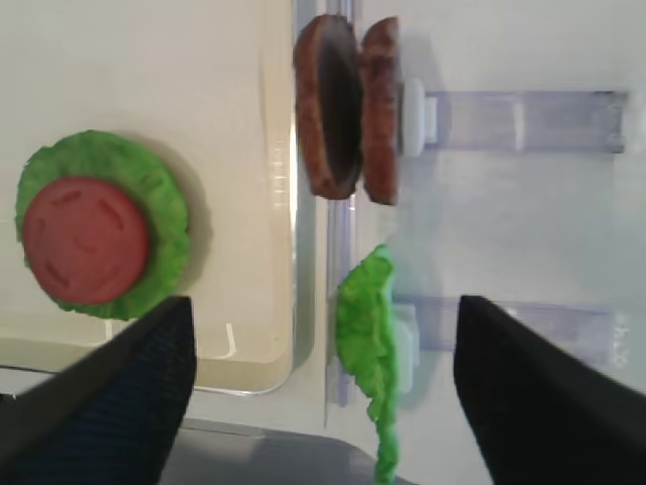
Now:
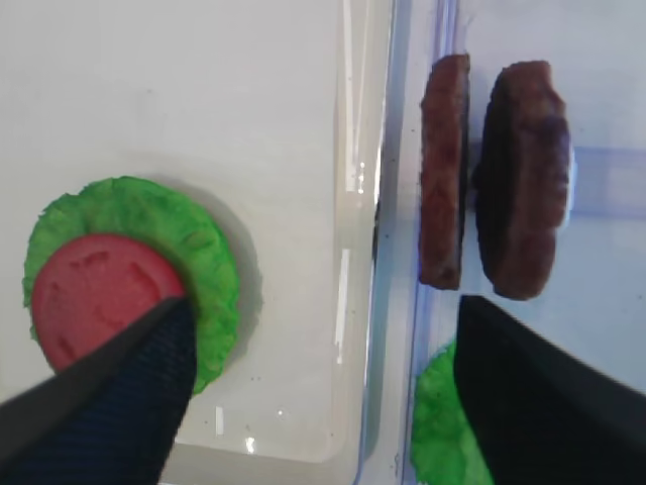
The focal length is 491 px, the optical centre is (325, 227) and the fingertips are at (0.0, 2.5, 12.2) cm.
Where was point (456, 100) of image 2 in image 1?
[314, 46]
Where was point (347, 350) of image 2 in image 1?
[286, 269]
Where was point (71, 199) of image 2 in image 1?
[48, 151]
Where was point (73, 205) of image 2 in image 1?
[50, 155]
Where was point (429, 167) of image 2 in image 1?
[298, 99]
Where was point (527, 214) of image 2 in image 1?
[370, 130]
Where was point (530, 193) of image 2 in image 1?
[369, 114]
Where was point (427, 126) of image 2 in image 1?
[296, 68]
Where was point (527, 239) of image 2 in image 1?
[372, 150]
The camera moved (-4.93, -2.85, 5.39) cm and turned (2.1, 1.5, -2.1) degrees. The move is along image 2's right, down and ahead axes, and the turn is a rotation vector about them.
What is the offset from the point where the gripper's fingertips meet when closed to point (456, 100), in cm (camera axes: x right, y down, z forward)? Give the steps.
Match in image 1: (314, 46)
Lens distortion: small
Without the rotation = (314, 46) rotated by (-2.1, -1.5, 2.1) degrees = (308, 66)
Shift in x = 308 - 456 = -148 px
Pixels from centre = 308 - 325 = -17 px
Depth = (focal length * move right - pixels from centre * move ahead) / shift = (491 * (-4.93) - (-17) * 5.39) / (-148) = (-2420.63 - (-91.63)) / (-148) = -2329 / (-148) = 15.7 cm
Right of the camera = (x - centre x) * depth / focal length = (456 - 325) * 15.7 / 491 = 4.2 cm
Down from the camera = (y - centre y) * depth / focal length = (100 - 227) * 15.7 / 491 = -4.1 cm
From the fingertips = (right, down, depth) - fingertips = (4.2, -4.1, 15.7) - (0.0, 2.5, 12.2) = (4.2, -6.6, 3.5) cm
Would closing now pinch that exact spot? no
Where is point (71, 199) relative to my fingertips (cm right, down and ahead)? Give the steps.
Match in image 1: (48, 151)
Lens distortion: small
Without the rotation = (48, 151) rotated by (-2.1, -1.5, 2.1) degrees = (35, 158)
Shift in y = 158 - 199 = -41 px
Pixels from centre = 158 - 227 = -69 px
Depth = (focal length * move down - pixels from centre * move ahead) / shift = (491 * (-2.85) - (-69) * 5.39) / (-41) = (-1399.35 - (-371.91)) / (-41) = -1027.44 / (-41) = 25.1 cm
Right of the camera = (x - centre x) * depth / focal length = (71 - 325) * 25.1 / 491 = -13.0 cm
Down from the camera = (y - centre y) * depth / focal length = (199 - 227) * 25.1 / 491 = -1.4 cm
From the fingertips = (right, down, depth) - fingertips = (-13.0, -1.4, 25.1) - (0.0, 2.5, 12.2) = (-13.0, -3.9, 12.9) cm
Would closing now pinch that exact spot? no
